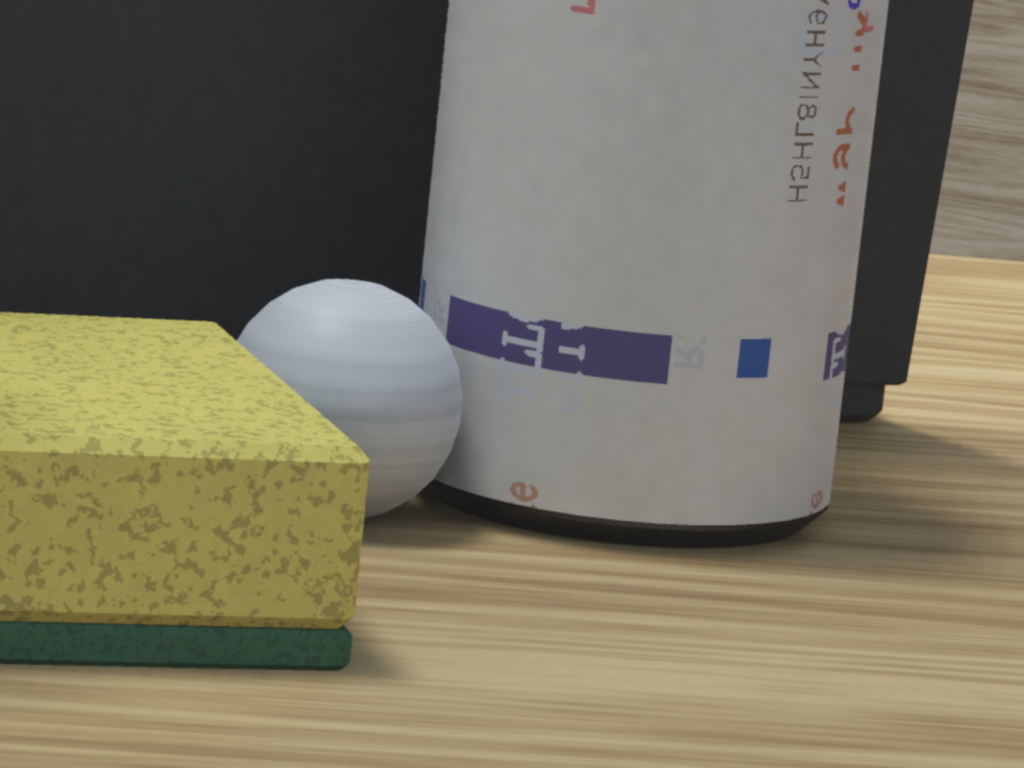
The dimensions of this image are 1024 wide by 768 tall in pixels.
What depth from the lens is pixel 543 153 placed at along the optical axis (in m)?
0.699

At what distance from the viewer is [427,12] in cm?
76.0

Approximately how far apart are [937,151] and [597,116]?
14.7 cm

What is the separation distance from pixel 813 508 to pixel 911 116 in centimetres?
12.1

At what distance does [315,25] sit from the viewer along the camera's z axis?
0.749 meters

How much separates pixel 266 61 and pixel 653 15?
8.7cm

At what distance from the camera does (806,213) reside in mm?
705

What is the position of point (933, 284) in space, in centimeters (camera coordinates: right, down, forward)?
(10.1, -2.4, 102.4)

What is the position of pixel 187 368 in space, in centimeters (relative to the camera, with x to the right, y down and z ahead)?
(-4.9, -0.2, 65.2)

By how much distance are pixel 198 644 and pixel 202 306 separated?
0.159 metres

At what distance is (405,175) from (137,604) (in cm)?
18.3

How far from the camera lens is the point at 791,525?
2.362ft

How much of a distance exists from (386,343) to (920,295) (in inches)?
6.86

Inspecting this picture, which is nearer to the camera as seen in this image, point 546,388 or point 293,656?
point 293,656

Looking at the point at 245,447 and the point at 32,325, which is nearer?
the point at 245,447

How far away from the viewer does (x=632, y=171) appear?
694mm

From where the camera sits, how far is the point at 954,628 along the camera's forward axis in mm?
677

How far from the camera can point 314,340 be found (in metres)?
0.689

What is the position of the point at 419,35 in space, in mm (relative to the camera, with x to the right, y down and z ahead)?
(-16, -62, 760)

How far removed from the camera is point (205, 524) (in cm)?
60.1
